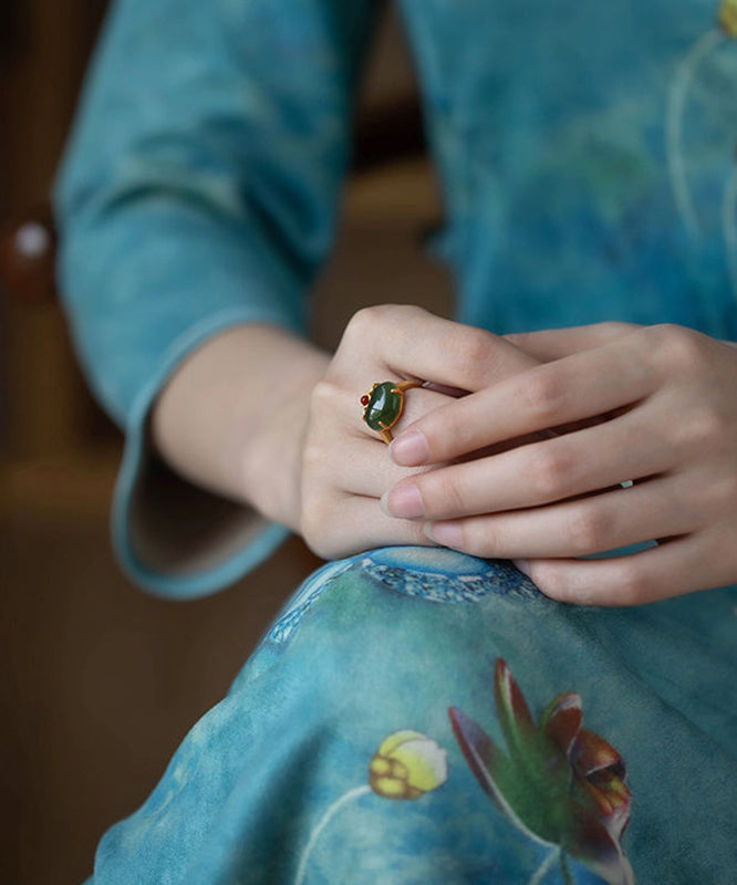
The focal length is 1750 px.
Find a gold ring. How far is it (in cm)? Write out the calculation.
Location: (385, 405)
Edge pixels: (373, 429), (398, 381)
Size in pixels = √((398 − 373)² + (429 − 381)²) = 54 px
Actual size ≈ 1.5 cm
Depth = focal length × actual size / size in pixels = 1750 × 1.5 / 54 = 48.6 cm
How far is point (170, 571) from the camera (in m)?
0.679
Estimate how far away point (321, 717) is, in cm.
42.8
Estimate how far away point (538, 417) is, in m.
0.459
